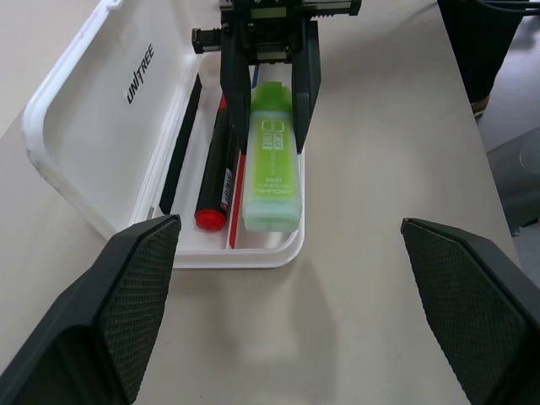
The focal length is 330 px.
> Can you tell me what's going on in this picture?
A black robotic gripper holds a small green-capped bottle at an open white case with pens or markers inside, on a pale tabletop, while the camera's own dark gripper fingers show at the lower edges.
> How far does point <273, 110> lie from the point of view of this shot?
17.3 cm.
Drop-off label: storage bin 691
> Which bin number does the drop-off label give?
Bin 691
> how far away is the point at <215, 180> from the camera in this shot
20.0 cm.
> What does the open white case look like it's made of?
It looks like it's made of smooth, hard plastic.
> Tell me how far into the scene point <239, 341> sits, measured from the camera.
16.1 cm.
